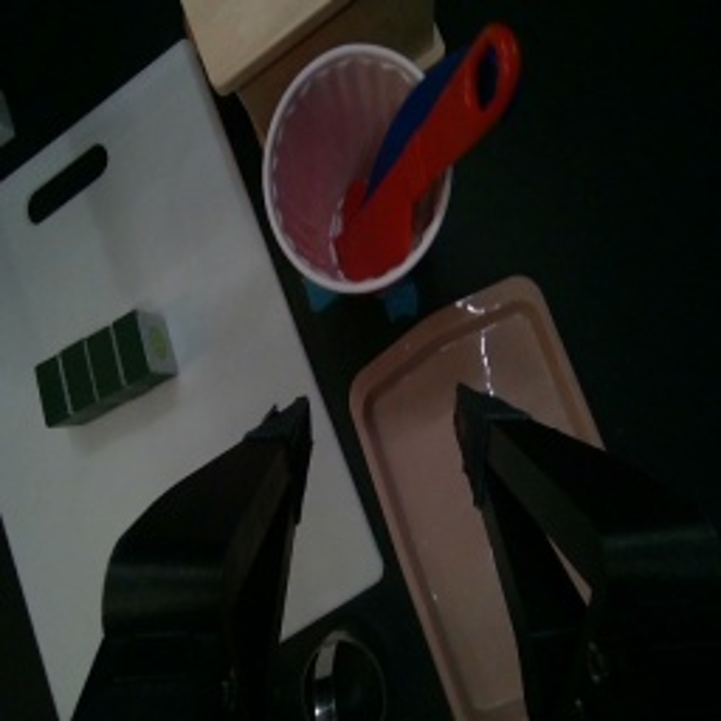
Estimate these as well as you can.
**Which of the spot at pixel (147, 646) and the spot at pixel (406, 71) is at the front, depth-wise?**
The spot at pixel (147, 646) is nearer the lens.

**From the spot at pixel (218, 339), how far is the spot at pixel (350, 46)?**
My estimate is 19.6 cm.

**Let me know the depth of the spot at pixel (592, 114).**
Estimated at 32.7 cm.

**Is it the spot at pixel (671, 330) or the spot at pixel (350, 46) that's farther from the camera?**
That's the spot at pixel (671, 330).

